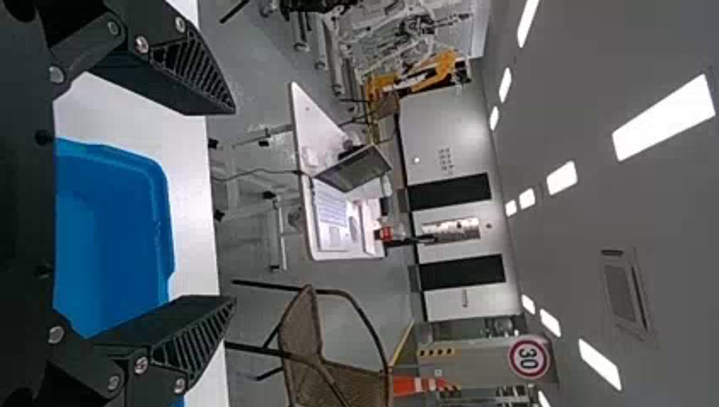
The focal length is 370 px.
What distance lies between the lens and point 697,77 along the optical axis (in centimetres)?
214.2

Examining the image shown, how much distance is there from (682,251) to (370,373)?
2.52 meters

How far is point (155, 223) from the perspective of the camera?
1.258ft

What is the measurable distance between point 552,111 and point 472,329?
19.672 ft

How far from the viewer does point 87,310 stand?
0.36m

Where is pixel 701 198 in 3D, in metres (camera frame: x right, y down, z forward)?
(2.248, -0.034, 2.380)

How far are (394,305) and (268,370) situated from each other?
477.2 cm

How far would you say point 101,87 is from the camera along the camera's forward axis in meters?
0.43

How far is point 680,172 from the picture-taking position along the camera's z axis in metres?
2.54

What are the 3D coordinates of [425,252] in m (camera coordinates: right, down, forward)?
(1.584, 1.194, 8.927)

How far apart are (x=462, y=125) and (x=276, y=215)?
21.137 ft

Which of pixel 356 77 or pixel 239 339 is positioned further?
pixel 356 77

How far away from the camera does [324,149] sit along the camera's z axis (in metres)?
1.44

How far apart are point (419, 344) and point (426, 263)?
1.89 meters

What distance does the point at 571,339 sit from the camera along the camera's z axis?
5582 millimetres

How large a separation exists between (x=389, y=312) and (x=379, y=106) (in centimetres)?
334.9

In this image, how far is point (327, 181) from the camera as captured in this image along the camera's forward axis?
1311 millimetres

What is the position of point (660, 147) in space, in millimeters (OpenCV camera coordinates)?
(2263, -424, 2723)

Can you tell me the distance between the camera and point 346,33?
5.07 m

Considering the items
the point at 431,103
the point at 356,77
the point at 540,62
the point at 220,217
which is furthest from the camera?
the point at 431,103

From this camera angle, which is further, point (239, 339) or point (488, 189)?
point (488, 189)

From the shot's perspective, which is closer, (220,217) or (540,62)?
(220,217)

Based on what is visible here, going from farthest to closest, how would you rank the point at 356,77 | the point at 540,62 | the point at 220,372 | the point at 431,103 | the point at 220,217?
the point at 431,103 > the point at 356,77 > the point at 540,62 > the point at 220,217 > the point at 220,372
